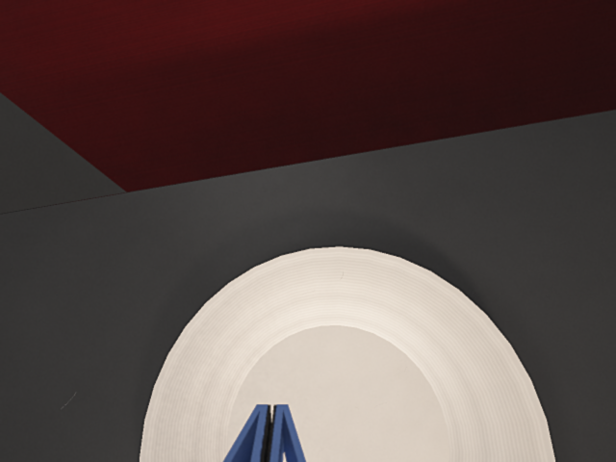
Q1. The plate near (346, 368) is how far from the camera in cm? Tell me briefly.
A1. Measured from the camera, the plate near (346, 368) is 24.6cm away.

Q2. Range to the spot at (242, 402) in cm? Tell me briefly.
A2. From the viewpoint of this photo, the spot at (242, 402) is 24.9cm away.

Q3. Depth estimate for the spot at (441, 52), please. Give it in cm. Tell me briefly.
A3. From the lens, the spot at (441, 52) is about 63.3cm away.

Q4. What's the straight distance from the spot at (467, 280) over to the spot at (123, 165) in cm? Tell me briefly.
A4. Measured point to point, the spot at (467, 280) and the spot at (123, 165) are 78.3cm apart.

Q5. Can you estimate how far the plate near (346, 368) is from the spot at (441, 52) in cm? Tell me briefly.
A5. A straight line from the spot at (441, 52) to the plate near (346, 368) would be 56.4cm long.

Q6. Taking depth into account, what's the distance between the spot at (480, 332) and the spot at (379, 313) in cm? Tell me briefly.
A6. Measured in 3D, the distance from the spot at (480, 332) to the spot at (379, 313) is 5.8cm.

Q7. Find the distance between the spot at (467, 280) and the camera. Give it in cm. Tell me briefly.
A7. The depth of the spot at (467, 280) is 25.6cm.

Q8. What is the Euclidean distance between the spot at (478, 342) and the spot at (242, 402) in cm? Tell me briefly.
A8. The actual distance between the spot at (478, 342) and the spot at (242, 402) is close to 14.6cm.

